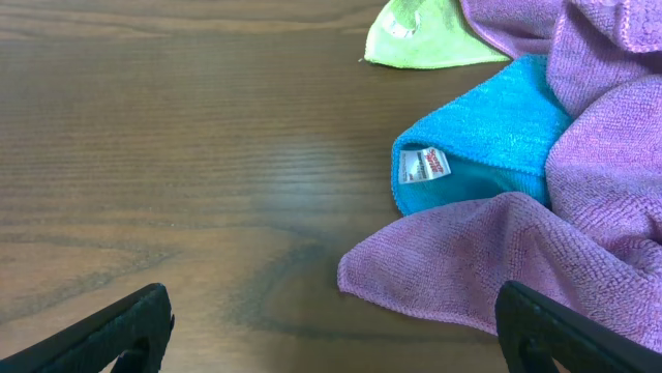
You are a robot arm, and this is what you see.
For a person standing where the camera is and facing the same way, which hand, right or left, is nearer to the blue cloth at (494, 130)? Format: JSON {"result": "right"}
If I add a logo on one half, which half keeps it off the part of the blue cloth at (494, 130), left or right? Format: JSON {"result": "left"}
